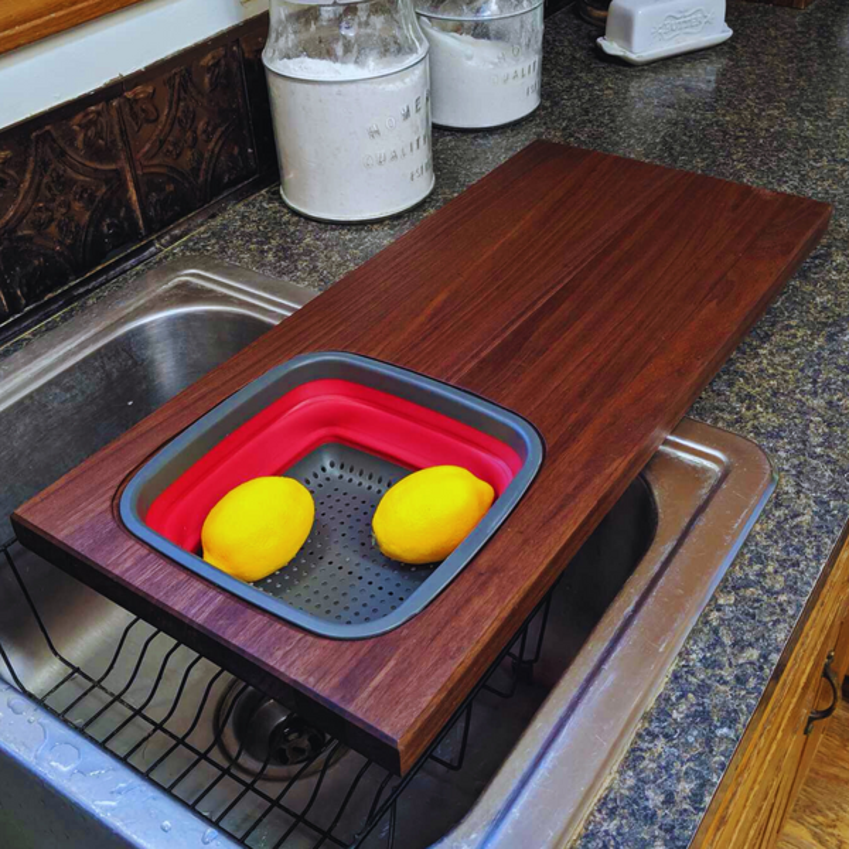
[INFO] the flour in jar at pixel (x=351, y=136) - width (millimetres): 171
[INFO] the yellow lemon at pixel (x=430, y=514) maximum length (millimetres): 81
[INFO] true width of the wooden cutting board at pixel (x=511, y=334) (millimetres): 254
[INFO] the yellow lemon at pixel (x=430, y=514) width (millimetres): 57
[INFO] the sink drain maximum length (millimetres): 98
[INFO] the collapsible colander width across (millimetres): 197
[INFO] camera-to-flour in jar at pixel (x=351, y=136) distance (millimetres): 1217
